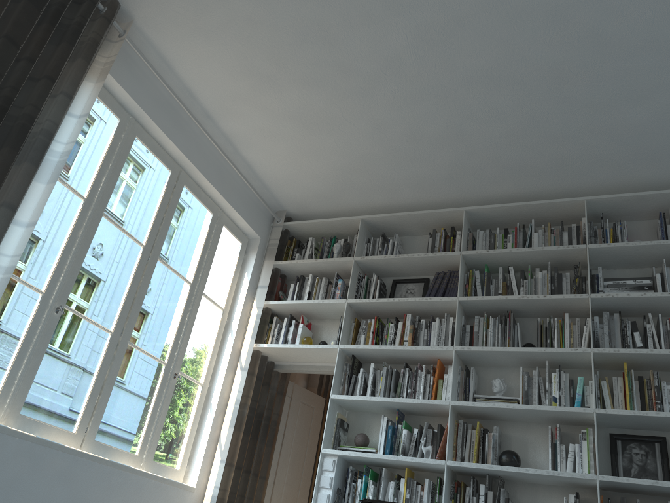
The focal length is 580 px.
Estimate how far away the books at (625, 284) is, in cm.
383.2
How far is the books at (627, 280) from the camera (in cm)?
384.8
